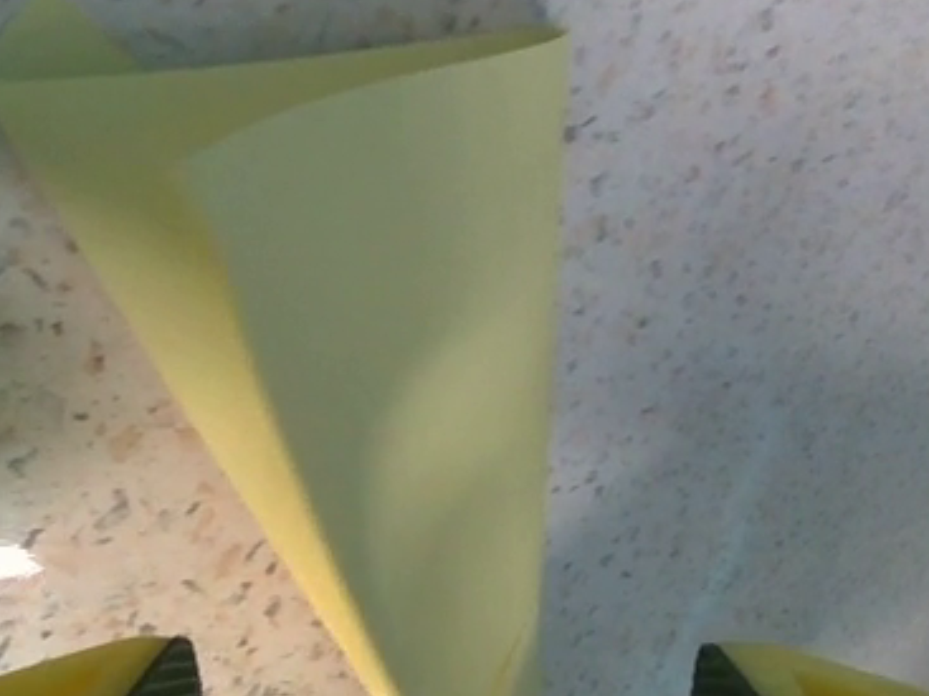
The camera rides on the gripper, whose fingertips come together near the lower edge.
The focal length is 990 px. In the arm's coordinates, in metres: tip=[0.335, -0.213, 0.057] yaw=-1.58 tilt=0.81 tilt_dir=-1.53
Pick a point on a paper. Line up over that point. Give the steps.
Paper: pixel (355, 353)
Where the gripper would land: (176, 492)
Offset right in the picture ≈ 0.024 m
Offset up in the picture ≈ 0.013 m
Picture right, in the arm's axes = (cos(yaw), sin(yaw)) = (cos(-1.58), sin(-1.58)) = (-0.009, -1.000)
Picture up, in the arm's axes = (-sin(yaw), cos(yaw)) = (1.000, -0.009)
Move = offset right · picture right + offset up · picture up = 0.024 · (-0.009, -1.000) + 0.013 · (1.000, -0.009) = (0.013, -0.024) m
Target = tip + move = (0.335, -0.213) + (0.013, -0.024) = (0.348, -0.237) m
Length of the move = √(0.013² + (-0.024)²) = 0.027 m
Lined up already (within 0.02 m)? 0.027 ≥ 0.02, so no
